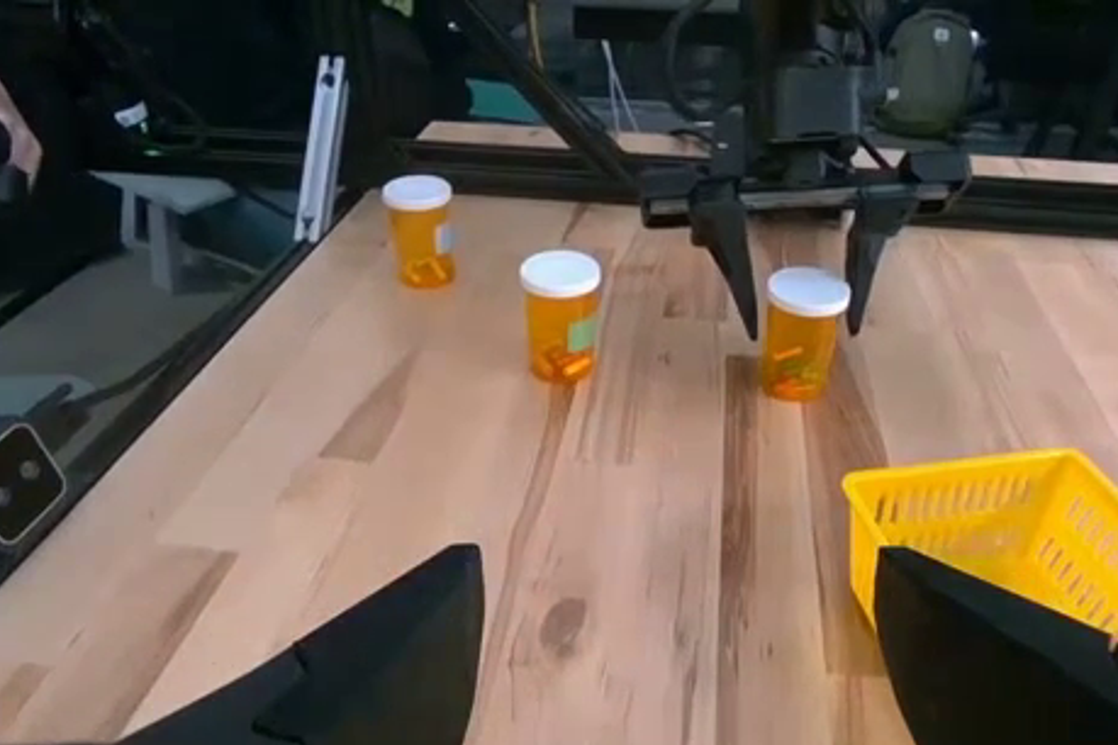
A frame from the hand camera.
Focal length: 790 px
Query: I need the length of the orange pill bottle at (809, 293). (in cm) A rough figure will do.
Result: 8 cm
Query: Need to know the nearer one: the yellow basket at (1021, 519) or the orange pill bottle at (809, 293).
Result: the yellow basket
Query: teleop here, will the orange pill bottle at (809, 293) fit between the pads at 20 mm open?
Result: nope
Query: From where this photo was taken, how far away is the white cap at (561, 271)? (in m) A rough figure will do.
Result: 0.44 m
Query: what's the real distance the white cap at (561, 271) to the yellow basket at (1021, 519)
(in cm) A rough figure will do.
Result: 27 cm
